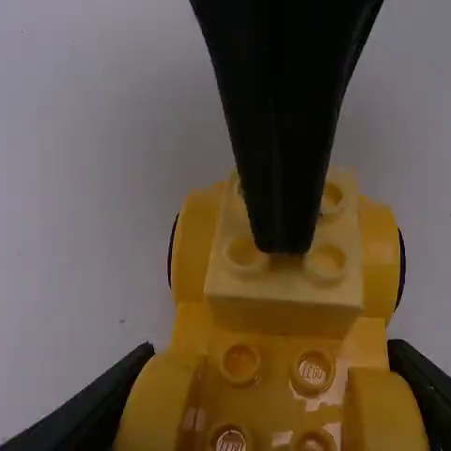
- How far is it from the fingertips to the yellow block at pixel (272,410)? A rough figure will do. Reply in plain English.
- approx 2 centimeters
